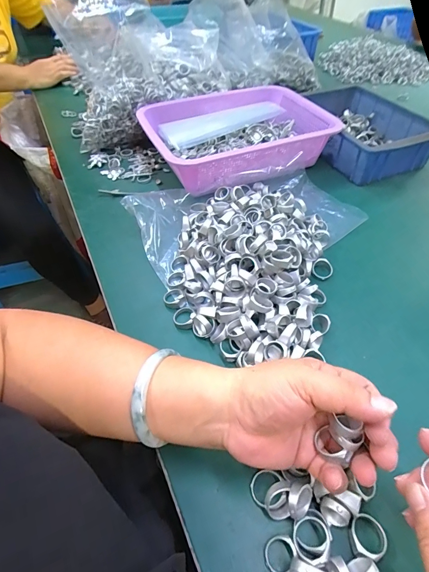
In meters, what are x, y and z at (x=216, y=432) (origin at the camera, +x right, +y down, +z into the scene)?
(0.002, 0.097, 0.222)

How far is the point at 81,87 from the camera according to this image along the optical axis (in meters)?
0.808

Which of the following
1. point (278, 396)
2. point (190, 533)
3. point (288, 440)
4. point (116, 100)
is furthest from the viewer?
point (116, 100)

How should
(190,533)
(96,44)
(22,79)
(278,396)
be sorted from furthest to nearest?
1. (22,79)
2. (96,44)
3. (190,533)
4. (278,396)

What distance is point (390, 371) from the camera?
0.322m

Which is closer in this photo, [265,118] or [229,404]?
[229,404]

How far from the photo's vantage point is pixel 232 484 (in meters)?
0.271

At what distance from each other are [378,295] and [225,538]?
289mm

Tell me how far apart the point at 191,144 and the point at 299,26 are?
2.047ft

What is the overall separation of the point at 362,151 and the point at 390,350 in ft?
1.045

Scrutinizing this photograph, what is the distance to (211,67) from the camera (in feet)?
2.136

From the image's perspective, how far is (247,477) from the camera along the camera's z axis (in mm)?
273

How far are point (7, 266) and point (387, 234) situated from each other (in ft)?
4.018

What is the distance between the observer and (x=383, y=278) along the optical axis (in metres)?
0.397

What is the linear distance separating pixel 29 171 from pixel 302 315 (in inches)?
38.41

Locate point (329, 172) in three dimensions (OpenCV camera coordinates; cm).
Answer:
(20.6, -20.2, 55.2)

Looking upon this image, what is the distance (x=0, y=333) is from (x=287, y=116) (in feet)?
1.825

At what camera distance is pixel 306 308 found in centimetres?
33.4

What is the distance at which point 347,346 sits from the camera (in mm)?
336

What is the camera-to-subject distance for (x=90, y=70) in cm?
85.2

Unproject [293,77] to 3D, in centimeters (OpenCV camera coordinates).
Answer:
(18.5, -48.9, 71.6)

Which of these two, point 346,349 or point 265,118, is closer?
point 346,349

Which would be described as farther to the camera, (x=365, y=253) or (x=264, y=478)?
(x=365, y=253)
